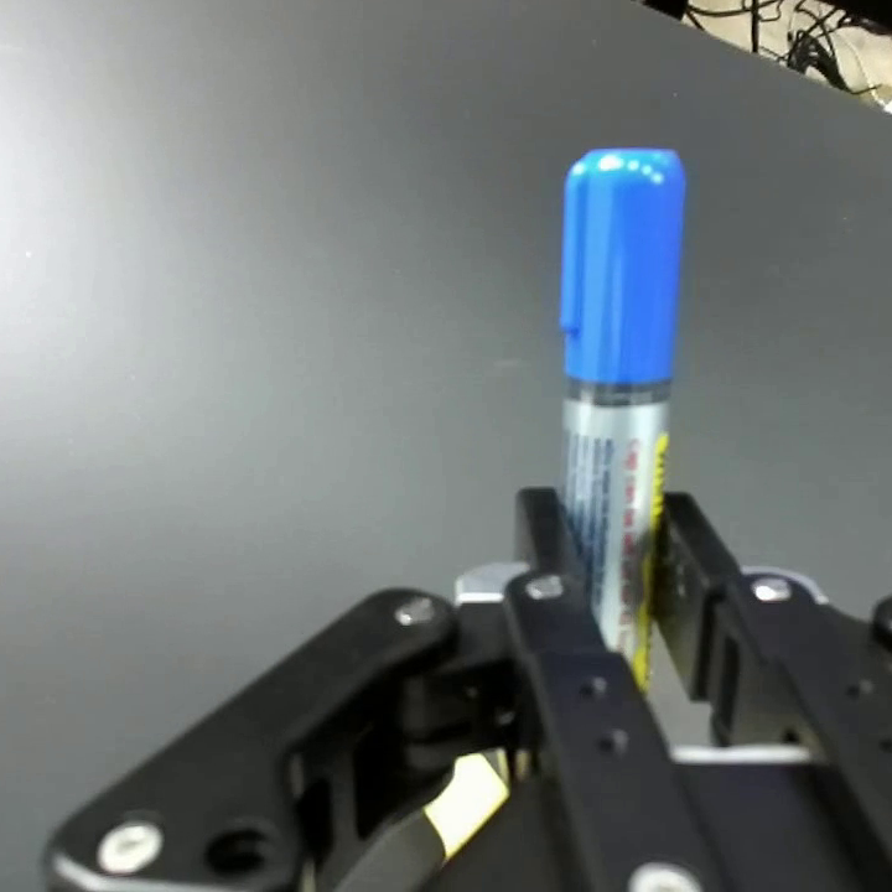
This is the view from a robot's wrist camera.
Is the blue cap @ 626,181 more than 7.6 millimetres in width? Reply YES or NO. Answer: YES
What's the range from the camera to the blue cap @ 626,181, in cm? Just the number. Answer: 13.7
